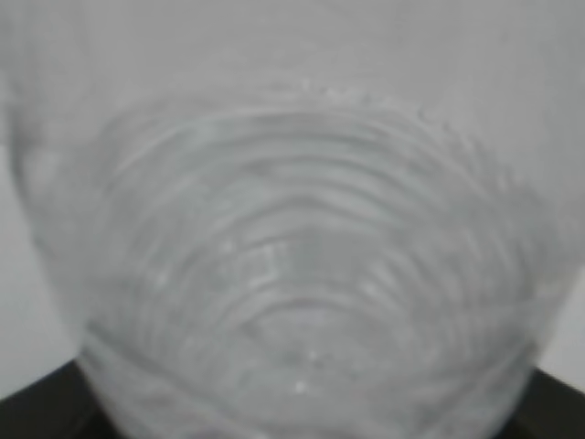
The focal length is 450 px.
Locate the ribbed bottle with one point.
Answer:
(303,274)

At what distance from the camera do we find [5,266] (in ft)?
1.21

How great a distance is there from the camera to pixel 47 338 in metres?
0.31

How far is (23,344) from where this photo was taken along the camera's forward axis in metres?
0.31

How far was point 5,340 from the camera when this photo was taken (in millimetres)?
310

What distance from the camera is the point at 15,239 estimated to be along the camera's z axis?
1.304 ft

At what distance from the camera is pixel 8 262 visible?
372 millimetres

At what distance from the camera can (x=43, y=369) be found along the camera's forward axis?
0.29 m

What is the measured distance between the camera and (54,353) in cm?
30.5
